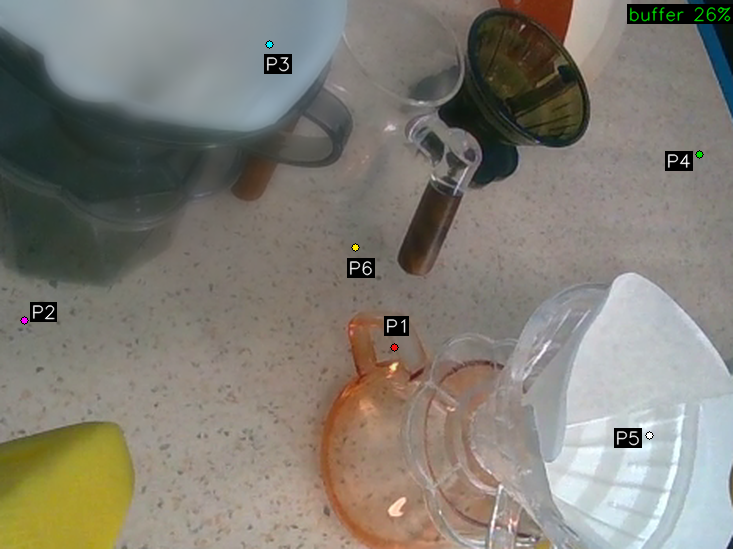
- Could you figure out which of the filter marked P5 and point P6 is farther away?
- The more distant is point P6.
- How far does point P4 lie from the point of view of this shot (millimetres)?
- 632 mm.
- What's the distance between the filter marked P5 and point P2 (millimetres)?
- About 269 mm, straight-line.
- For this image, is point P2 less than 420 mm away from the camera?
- yes
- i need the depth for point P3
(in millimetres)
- Somewhere near 186 mm.
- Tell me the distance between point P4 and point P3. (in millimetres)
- About 599 mm apart.
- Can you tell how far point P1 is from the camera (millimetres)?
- Maybe 376 mm.
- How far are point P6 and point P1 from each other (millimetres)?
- It's about 67 mm.
